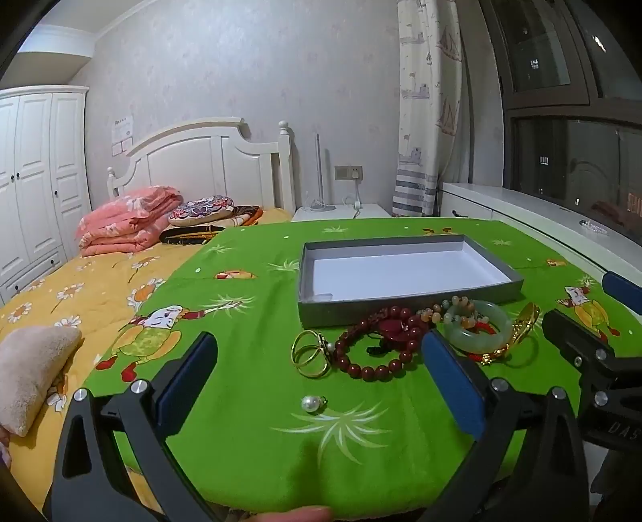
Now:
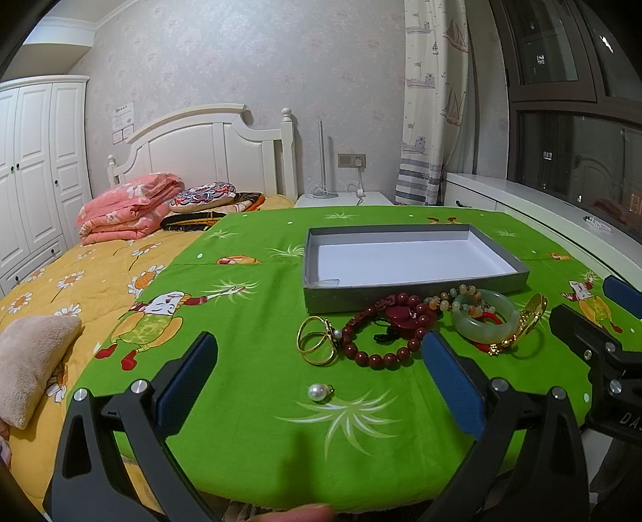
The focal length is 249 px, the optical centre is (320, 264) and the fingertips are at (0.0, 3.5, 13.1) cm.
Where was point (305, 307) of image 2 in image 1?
[300, 322]
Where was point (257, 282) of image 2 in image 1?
[253, 297]
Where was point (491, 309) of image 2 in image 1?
[484, 319]
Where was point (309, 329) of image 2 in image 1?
[303, 343]
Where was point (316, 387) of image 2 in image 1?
[309, 399]
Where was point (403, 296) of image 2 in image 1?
[395, 309]
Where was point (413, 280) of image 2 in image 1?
[405, 293]
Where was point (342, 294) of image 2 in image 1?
[336, 308]
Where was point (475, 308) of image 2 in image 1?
[467, 319]
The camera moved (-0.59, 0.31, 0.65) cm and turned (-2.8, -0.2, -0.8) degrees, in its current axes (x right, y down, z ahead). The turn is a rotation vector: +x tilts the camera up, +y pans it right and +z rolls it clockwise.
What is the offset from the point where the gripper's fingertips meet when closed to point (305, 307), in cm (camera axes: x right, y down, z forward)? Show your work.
Same point in image 1: (300, 322)
Lens distortion: small
Without the rotation = (300, 322) rotated by (2.8, 0.2, 0.8) degrees = (300, 309)
Shift in x = 300 - 305 = -5 px, too small to triangulate
Depth: about 25.0 cm
Right of the camera = (x - centre x) * depth / focal length = (305 - 320) * 25.0 / 249 = -1.5 cm
Down from the camera = (y - centre y) * depth / focal length = (307 - 264) * 25.0 / 249 = 4.3 cm
Offset = (right, down, depth) - fingertips = (-1.5, 4.3, 25.0) - (0.0, 3.5, 13.1) = (-1.5, 0.8, 11.9) cm
Is that point where the fingertips would close? no
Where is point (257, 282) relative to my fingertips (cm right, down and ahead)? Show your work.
Same point in image 1: (253, 297)
Lens distortion: small
Without the rotation = (253, 297) rotated by (2.8, 0.2, 0.8) degrees = (254, 284)
Shift in x = 254 - 257 = -3 px, too small to triangulate
Depth: about 31.2 cm
Right of the camera: about -8.1 cm
Down from the camera: about 2.3 cm
Offset = (right, down, depth) - fingertips = (-8.1, 2.3, 31.2) - (0.0, 3.5, 13.1) = (-8.1, -1.2, 18.1) cm
Is that point where the fingertips would close? no
